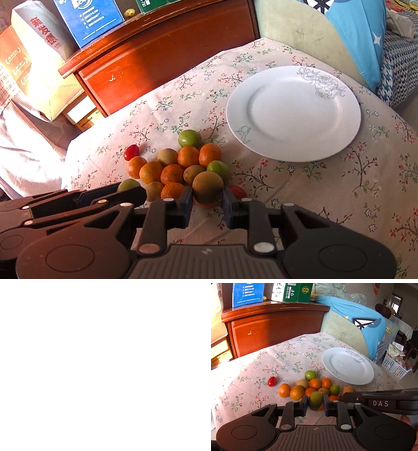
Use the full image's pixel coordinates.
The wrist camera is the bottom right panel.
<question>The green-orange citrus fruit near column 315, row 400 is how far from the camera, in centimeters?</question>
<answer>13 centimeters, roughly.</answer>
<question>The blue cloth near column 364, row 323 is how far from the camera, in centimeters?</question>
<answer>38 centimeters, roughly.</answer>
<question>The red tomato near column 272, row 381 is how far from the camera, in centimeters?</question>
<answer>23 centimeters, roughly.</answer>
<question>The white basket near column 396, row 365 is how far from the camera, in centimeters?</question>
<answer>96 centimeters, roughly.</answer>
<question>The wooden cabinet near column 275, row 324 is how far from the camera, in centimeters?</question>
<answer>35 centimeters, roughly.</answer>
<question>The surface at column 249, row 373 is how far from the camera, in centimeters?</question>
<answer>26 centimeters, roughly.</answer>
